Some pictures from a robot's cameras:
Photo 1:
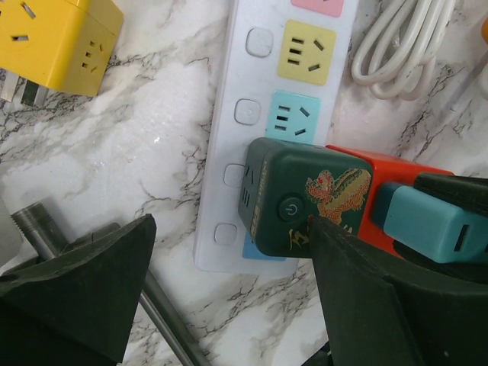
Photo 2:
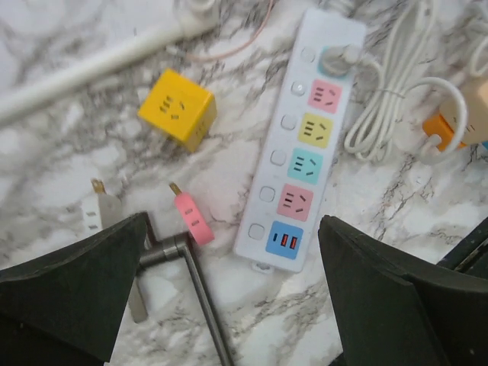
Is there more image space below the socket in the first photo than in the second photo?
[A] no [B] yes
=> B
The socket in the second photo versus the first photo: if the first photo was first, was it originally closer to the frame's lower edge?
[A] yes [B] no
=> B
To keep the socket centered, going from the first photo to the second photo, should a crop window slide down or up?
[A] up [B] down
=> B
